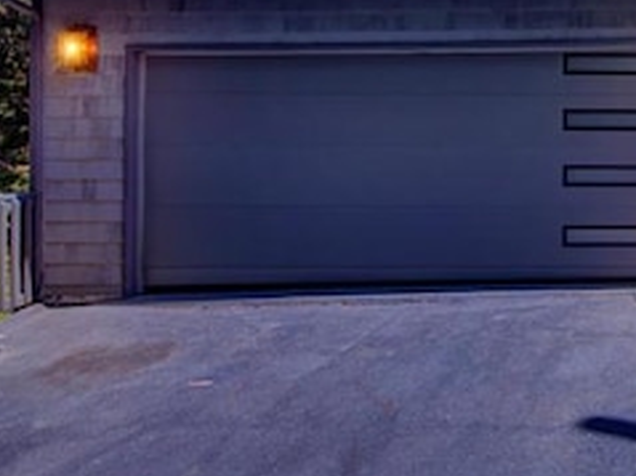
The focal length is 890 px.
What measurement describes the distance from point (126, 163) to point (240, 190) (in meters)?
0.94

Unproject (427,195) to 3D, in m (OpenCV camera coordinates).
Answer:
(0.93, -0.36, 7.54)

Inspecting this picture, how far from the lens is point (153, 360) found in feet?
20.3

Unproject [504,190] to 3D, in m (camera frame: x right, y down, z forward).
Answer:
(1.57, -0.40, 7.40)

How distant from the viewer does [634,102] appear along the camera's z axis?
7043mm

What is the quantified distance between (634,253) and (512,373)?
2556 millimetres

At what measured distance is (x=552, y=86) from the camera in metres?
7.18

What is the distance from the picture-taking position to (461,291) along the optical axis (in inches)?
296

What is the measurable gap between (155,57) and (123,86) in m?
0.36

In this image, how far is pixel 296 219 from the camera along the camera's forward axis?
7.82 m

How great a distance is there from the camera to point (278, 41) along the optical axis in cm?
751

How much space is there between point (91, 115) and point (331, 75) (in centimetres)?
198

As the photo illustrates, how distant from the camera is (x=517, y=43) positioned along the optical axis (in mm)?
7072

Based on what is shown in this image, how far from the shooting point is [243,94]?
7.79m

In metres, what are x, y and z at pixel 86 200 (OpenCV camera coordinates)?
(-1.83, -0.35, 7.94)

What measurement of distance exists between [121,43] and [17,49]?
606 cm

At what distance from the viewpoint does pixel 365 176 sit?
301 inches

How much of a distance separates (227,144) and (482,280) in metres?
2.46
